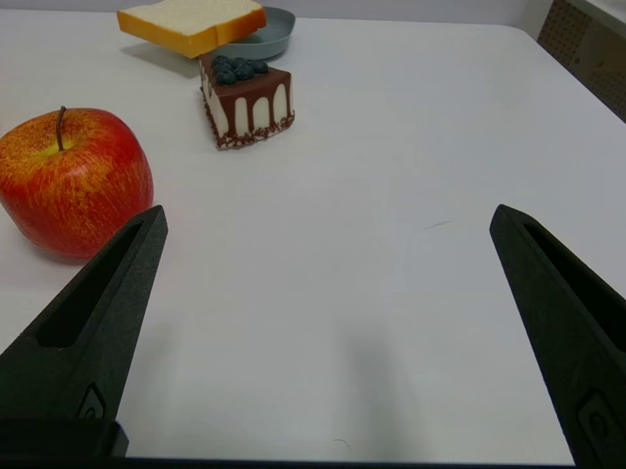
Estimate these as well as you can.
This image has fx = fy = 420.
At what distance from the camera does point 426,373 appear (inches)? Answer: 7.9 inches
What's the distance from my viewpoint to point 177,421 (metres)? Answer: 0.177 metres
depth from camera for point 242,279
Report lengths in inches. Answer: 9.3 inches
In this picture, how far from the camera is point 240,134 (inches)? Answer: 12.7 inches
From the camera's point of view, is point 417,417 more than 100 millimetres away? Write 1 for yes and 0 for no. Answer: 1
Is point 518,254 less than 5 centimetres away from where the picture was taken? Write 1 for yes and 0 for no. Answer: 0
